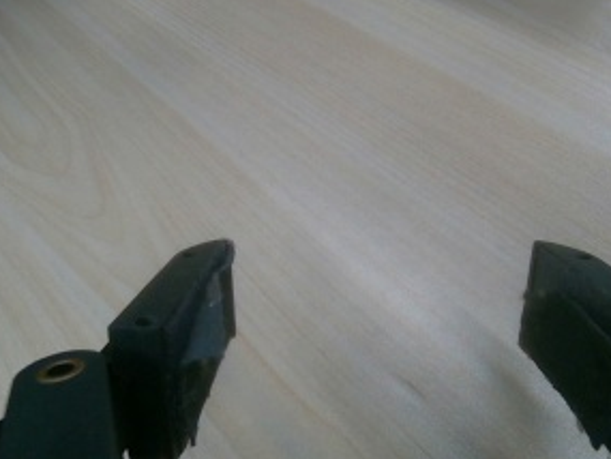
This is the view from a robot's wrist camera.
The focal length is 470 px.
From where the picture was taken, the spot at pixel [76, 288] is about 0.16 m away.
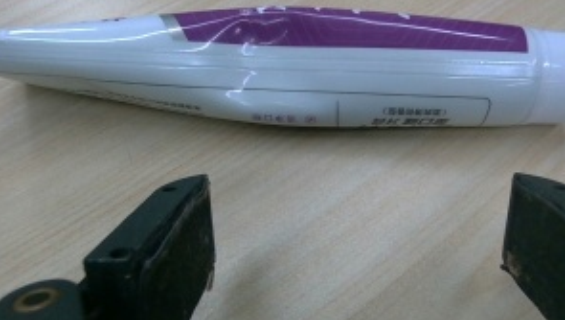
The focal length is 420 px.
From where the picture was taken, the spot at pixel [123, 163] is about 0.14 m away.
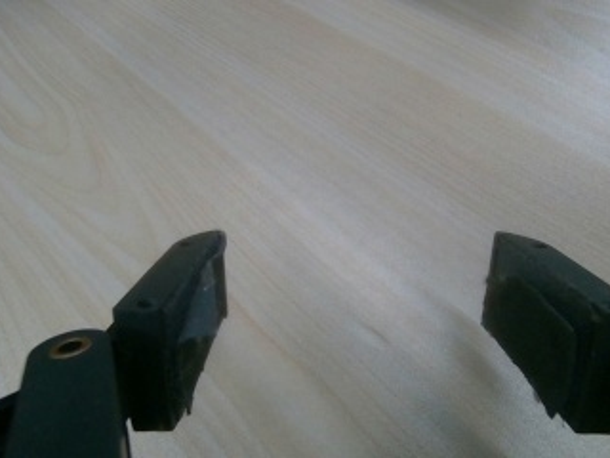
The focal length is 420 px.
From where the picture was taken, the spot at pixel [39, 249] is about 0.16 m away.
